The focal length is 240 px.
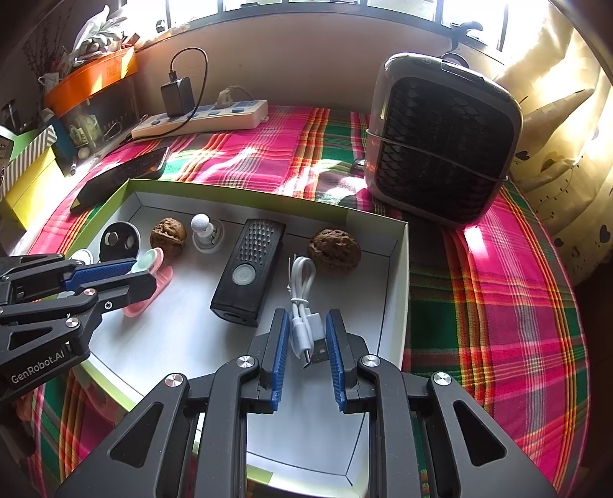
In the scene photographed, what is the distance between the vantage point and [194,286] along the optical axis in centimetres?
14.4

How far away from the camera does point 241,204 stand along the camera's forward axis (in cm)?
15.9

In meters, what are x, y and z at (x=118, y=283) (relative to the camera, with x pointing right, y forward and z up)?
(-0.107, 0.103, -0.015)

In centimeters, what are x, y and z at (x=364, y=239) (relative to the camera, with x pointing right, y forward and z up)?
(4.0, 15.2, 1.1)

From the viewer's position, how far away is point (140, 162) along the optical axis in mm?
238

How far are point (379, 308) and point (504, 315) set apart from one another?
111 mm

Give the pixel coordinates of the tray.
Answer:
[395, 268]

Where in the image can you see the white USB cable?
(302,307)

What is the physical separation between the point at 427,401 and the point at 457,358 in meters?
0.08

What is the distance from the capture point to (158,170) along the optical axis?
0.727ft

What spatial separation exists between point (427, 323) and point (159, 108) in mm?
676

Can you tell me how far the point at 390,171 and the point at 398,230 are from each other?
0.05 m

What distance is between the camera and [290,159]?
9.55 inches

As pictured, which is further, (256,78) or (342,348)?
(256,78)

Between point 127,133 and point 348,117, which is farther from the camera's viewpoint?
point 127,133

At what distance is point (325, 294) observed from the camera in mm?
143

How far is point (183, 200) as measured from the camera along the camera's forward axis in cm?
17.2

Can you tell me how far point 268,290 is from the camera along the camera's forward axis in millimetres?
134

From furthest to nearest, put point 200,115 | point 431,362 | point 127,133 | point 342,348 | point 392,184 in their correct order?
point 127,133
point 200,115
point 392,184
point 431,362
point 342,348
